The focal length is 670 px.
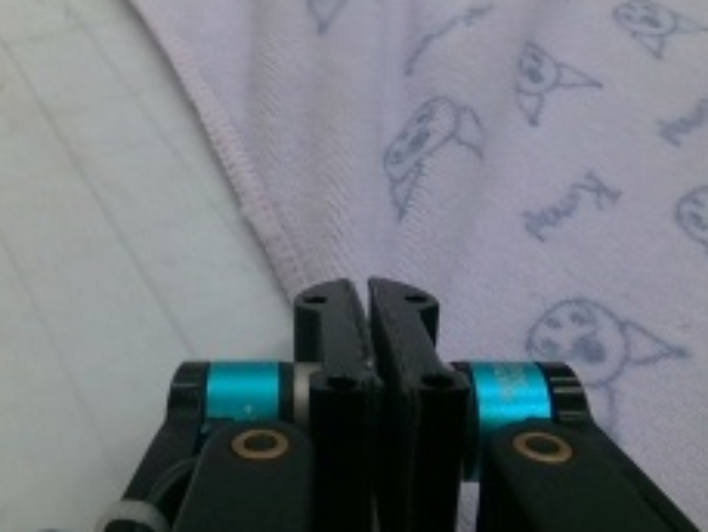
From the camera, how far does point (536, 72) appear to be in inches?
7.12

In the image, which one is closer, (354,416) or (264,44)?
(354,416)

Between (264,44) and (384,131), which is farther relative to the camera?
(264,44)

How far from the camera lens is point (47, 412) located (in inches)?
4.06

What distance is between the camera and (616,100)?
0.587ft

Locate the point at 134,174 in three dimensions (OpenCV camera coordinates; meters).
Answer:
(-0.047, -0.019, 0.140)

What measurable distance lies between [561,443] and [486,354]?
3.7cm

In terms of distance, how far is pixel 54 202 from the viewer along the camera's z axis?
0.13 meters

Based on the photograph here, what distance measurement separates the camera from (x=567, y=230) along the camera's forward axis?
0.14 m

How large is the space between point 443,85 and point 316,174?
0.178 ft

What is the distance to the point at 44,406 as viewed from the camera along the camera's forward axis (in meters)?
0.10

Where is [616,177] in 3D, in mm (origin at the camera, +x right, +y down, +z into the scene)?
(58, -19, 157)

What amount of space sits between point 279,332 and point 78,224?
47mm

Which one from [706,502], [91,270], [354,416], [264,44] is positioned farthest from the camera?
[264,44]

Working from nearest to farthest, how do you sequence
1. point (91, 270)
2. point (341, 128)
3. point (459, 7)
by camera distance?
point (91, 270), point (341, 128), point (459, 7)

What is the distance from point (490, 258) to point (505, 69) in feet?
0.23

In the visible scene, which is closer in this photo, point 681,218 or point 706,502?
point 706,502

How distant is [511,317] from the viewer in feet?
0.38

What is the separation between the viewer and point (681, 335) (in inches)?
4.76

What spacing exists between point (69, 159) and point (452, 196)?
0.265 feet

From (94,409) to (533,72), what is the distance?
0.14m

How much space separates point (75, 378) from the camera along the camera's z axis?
108mm

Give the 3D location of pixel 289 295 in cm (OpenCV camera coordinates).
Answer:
(-1.2, 0.5, 11.9)
